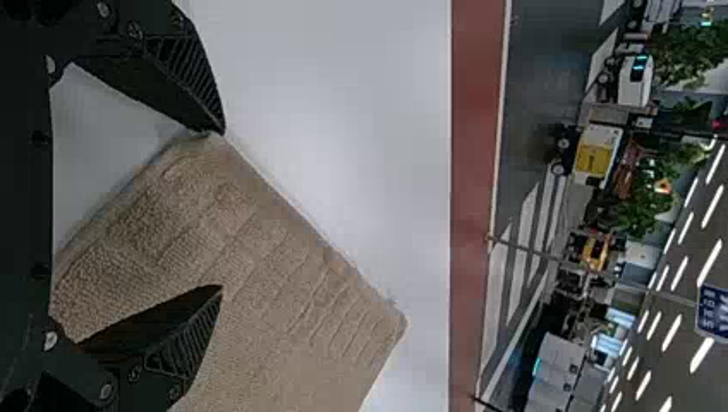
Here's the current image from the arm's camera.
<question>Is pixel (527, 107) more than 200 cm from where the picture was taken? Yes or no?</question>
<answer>yes</answer>
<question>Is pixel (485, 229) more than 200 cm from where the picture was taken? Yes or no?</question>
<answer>yes</answer>
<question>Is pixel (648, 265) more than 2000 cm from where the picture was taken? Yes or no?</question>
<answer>no</answer>
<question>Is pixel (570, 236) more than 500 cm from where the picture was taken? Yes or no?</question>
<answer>yes</answer>
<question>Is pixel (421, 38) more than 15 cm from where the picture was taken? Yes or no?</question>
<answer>yes</answer>
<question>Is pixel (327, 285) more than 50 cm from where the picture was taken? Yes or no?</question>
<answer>no</answer>
